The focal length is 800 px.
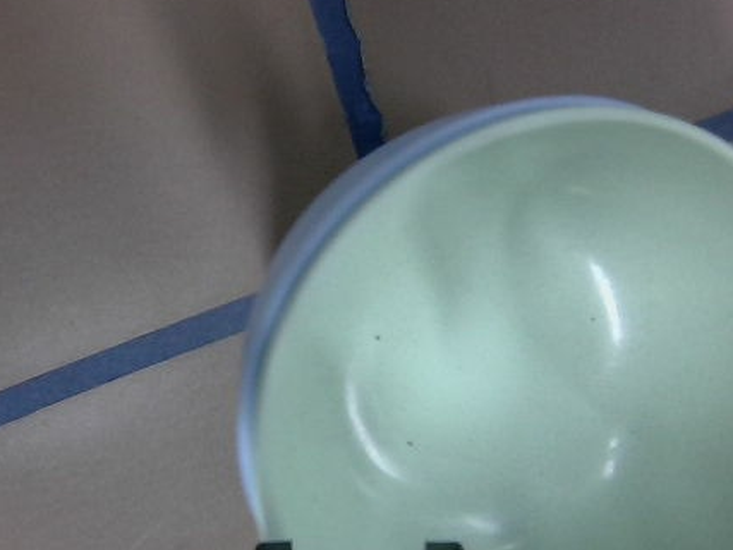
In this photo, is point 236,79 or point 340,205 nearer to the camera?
point 340,205

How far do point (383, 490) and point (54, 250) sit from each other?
4.48 inches

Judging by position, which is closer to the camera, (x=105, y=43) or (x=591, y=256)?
(x=105, y=43)

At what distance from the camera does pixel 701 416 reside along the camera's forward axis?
0.209 m

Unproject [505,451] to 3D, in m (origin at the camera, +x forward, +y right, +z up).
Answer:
(0.238, 0.041, -0.052)

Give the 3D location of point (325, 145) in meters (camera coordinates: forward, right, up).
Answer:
(0.218, -0.011, 0.035)

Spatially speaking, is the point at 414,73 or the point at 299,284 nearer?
the point at 299,284

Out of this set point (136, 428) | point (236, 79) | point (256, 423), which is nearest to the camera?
point (256, 423)

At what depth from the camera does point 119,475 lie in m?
0.241

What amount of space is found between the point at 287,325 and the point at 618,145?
0.283 feet

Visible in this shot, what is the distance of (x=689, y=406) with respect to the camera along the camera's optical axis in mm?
211

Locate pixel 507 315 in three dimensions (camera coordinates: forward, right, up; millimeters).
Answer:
(231, 40, -12)

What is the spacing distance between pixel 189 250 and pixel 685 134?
12.6 centimetres

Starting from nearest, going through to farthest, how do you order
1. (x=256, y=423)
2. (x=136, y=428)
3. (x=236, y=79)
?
(x=256, y=423)
(x=236, y=79)
(x=136, y=428)

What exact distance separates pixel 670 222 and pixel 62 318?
16.0cm

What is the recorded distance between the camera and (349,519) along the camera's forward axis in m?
0.214

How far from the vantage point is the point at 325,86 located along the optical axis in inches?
8.36

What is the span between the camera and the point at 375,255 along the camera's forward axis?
0.215 meters

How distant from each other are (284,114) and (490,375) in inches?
3.74

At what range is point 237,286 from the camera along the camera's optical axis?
22.7 cm

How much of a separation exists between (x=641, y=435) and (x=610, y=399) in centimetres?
1.3

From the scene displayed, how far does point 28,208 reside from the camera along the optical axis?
20.6 cm

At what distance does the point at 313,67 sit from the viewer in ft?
0.688
